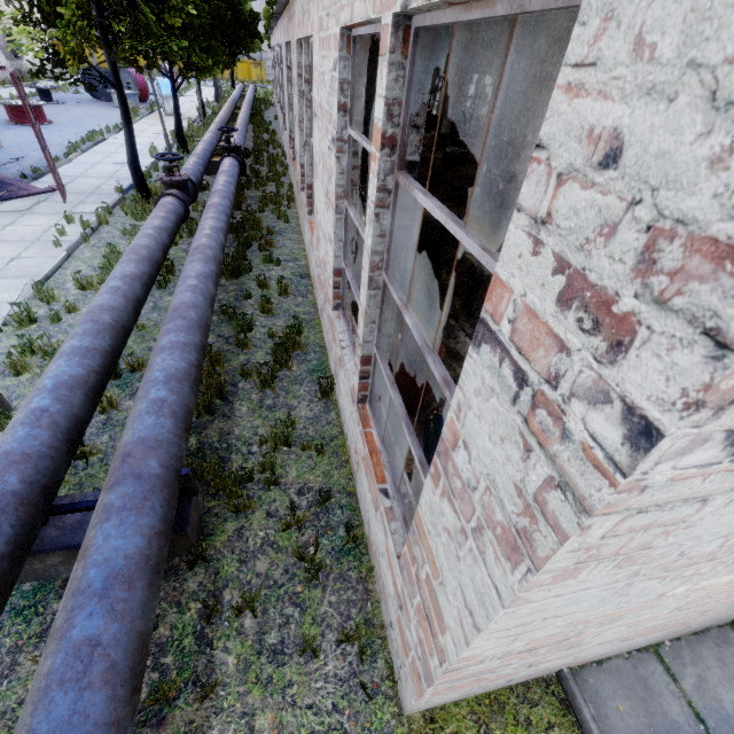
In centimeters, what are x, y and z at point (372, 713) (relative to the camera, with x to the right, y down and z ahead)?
(4, 283, 299)

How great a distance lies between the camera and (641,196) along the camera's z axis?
747mm

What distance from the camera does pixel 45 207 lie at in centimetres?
1070

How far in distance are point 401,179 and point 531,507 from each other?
2180 mm

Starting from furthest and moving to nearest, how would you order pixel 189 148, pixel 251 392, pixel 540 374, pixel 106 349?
pixel 189 148 > pixel 251 392 > pixel 106 349 > pixel 540 374

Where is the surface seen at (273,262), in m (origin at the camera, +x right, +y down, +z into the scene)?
(-2.27, -2.55, 8.92)

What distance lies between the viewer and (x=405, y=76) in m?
2.28

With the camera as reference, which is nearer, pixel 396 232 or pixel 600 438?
pixel 600 438

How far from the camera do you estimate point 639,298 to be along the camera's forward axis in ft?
2.52

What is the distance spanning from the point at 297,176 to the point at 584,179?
1172 cm

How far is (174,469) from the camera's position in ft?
10.8

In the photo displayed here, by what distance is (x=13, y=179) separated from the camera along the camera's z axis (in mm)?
11922

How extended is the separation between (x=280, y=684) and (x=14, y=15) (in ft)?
46.0

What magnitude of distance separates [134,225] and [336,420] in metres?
8.00

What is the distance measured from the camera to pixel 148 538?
2.75 m

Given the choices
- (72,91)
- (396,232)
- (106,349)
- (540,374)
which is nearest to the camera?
(540,374)

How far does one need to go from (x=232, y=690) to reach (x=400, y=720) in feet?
4.59

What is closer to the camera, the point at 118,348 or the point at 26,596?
the point at 26,596

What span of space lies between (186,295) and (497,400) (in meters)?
5.06

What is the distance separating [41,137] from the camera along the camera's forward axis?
34.6ft

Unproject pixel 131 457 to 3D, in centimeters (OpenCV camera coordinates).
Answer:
(-203, 77, 316)

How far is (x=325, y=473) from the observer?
468cm

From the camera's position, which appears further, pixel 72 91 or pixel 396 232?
pixel 72 91
